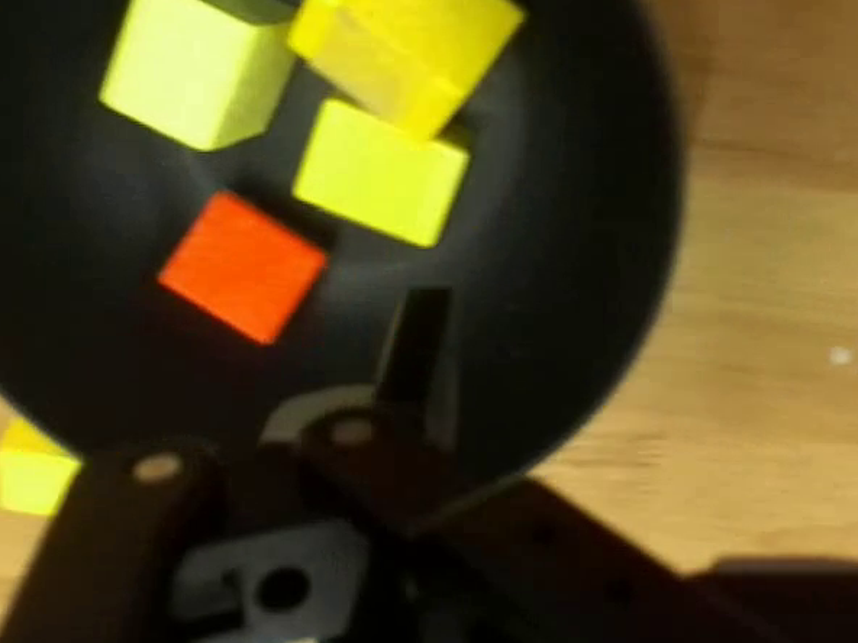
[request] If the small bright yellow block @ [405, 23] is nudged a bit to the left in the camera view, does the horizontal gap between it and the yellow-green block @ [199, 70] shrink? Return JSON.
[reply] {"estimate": "yes"}
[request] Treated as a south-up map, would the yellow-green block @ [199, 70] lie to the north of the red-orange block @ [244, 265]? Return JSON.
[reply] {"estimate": "no"}
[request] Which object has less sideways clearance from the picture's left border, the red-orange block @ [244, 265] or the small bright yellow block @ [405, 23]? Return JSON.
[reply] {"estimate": "the red-orange block"}
